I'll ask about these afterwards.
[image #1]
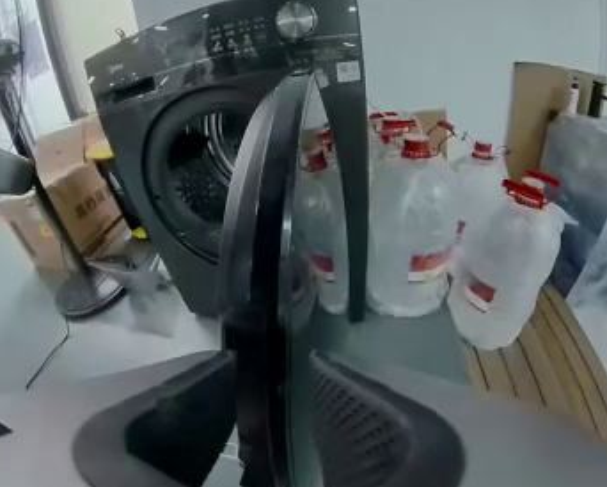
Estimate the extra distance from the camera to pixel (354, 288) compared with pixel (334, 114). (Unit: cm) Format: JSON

{"estimate_cm": 28.1}

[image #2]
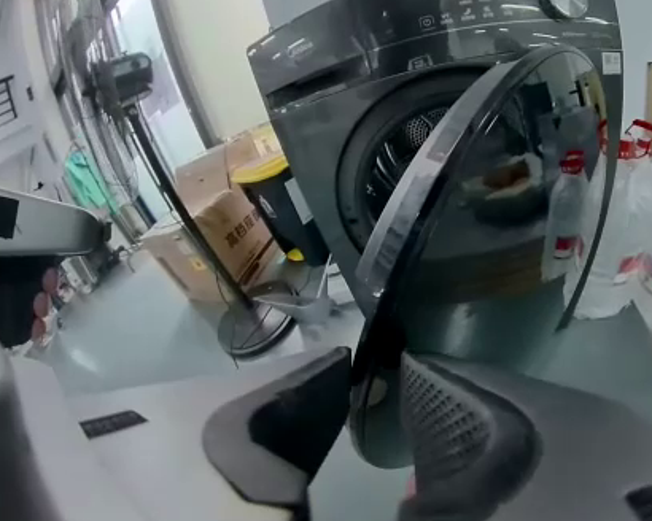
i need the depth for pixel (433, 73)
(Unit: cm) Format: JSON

{"estimate_cm": 24.9}

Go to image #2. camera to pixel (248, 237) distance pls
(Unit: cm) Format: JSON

{"estimate_cm": 144.2}

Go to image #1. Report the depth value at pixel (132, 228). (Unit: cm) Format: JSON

{"estimate_cm": 141.6}

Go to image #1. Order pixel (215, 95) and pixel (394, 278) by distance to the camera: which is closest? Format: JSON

{"estimate": "pixel (215, 95)"}

